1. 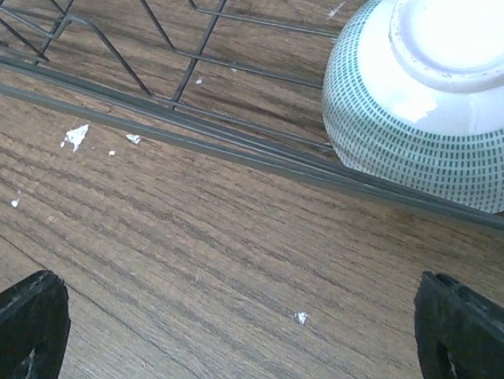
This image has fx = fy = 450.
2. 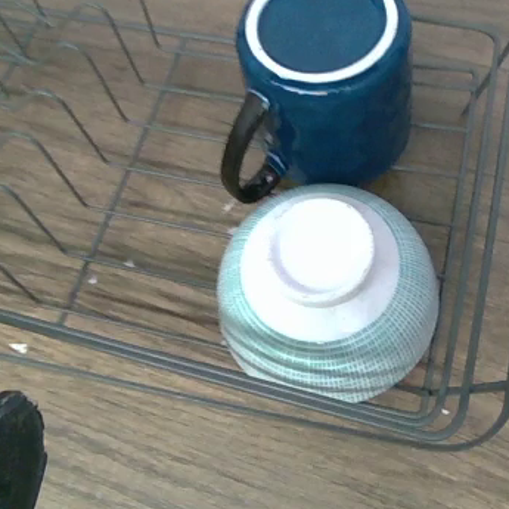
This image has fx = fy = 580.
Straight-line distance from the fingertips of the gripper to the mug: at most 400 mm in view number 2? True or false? true
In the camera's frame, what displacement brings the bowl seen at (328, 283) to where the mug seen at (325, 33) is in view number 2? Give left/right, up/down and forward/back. left by 0 mm / up by 112 mm / forward by 25 mm
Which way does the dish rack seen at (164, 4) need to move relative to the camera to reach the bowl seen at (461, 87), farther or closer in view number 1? closer
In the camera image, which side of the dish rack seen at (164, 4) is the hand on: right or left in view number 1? right
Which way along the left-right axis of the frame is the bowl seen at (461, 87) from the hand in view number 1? right
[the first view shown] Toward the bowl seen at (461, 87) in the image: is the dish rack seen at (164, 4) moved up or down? down
